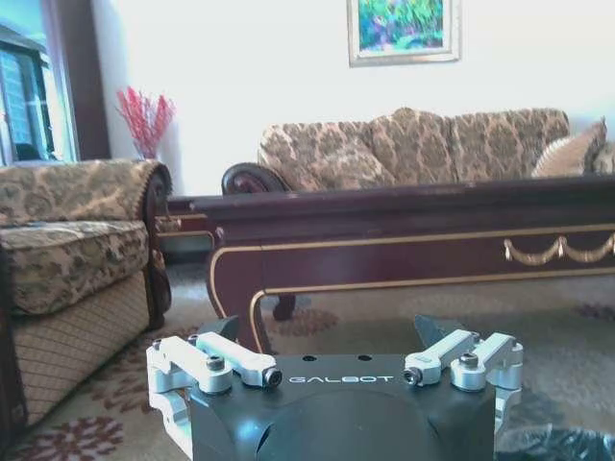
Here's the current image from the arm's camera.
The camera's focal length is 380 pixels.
> Of the point at 341,46 and the bin liner at 557,445, which is a longer way from the camera? Answer in a sentence.
Between the point at 341,46 and the bin liner at 557,445, the more distant from the lens is the point at 341,46.
> Of the point at 31,187 and the point at 145,57, which is a longer way from the camera? Answer in a sentence.
Between the point at 31,187 and the point at 145,57, the more distant from the lens is the point at 145,57.
> Of the point at 159,188 and the point at 140,35, which is a longer way from the camera? Answer in a sentence.
Between the point at 159,188 and the point at 140,35, the more distant from the lens is the point at 140,35.
> Guess how far the point at 325,55 is from the lens. Answer in a sentence.
Seen from the camera, the point at 325,55 lies at a depth of 2.70 metres.
